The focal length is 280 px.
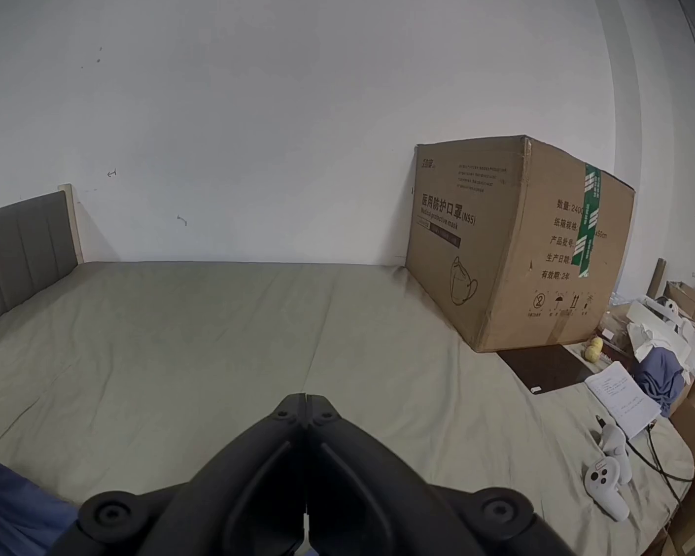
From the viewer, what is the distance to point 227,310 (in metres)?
0.693

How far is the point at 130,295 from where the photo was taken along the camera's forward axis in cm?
69.0

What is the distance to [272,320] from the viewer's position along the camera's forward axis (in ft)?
2.217

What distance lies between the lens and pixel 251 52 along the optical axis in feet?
2.543

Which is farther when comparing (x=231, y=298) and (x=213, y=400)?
(x=231, y=298)

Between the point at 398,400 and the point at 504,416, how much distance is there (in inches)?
8.30

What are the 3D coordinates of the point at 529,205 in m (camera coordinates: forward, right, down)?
(0.504, 0.385, -0.147)

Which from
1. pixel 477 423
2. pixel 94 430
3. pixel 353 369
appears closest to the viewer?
pixel 94 430

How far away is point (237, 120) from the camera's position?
2.865ft

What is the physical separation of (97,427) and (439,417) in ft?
1.886

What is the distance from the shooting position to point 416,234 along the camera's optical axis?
3.507 ft

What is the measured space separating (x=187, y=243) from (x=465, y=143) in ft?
3.485

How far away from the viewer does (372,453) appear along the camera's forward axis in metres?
0.070

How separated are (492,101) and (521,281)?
2.898 feet

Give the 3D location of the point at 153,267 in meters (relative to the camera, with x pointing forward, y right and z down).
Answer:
(0.916, -0.755, -0.042)

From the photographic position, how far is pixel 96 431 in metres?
0.273

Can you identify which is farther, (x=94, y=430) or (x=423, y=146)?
(x=423, y=146)

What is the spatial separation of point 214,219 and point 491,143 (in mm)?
971

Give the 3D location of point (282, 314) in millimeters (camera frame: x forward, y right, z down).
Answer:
(708, -167, 94)

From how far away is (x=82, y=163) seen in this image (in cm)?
77.4

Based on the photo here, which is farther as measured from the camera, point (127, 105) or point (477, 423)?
point (127, 105)

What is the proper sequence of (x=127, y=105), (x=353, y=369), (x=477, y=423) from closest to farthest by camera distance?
(x=477, y=423), (x=353, y=369), (x=127, y=105)

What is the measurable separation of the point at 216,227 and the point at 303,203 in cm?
36.2
